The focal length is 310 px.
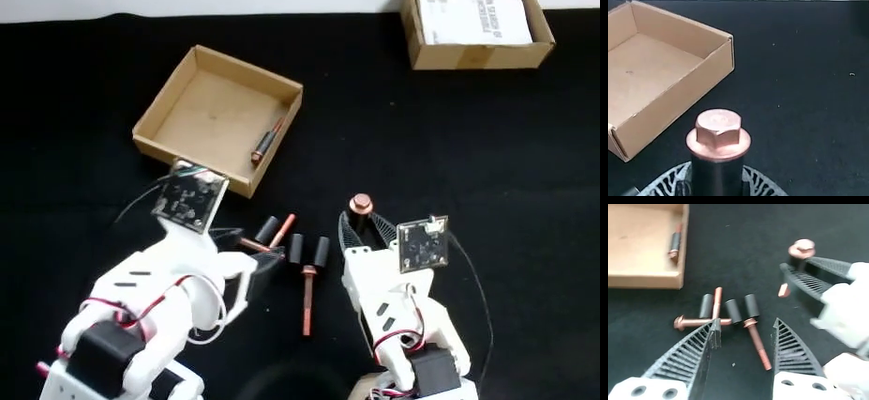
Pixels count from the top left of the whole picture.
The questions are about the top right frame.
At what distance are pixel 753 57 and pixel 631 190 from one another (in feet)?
0.715

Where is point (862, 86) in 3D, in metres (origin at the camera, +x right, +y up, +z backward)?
(0.127, 0.011, -0.328)

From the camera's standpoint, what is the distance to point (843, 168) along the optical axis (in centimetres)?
25.3

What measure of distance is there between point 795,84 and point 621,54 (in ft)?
0.708

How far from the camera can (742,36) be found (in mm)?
423

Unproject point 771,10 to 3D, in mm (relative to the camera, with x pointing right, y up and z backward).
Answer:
(48, 127, -471)

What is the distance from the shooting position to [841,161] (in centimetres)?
25.8

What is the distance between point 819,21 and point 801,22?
24 mm

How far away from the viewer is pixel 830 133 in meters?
0.282

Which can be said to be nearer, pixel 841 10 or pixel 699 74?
pixel 699 74

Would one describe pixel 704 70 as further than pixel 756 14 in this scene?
No

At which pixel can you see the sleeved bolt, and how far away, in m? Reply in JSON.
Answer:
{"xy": [715, 178], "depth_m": 0.106}

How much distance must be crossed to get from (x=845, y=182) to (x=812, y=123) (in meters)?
0.066

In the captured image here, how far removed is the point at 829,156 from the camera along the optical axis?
26.3 centimetres

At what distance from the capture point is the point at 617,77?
1.162ft

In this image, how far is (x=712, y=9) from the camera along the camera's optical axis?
48.3cm

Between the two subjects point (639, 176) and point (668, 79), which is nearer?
point (639, 176)

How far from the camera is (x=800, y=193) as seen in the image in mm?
238
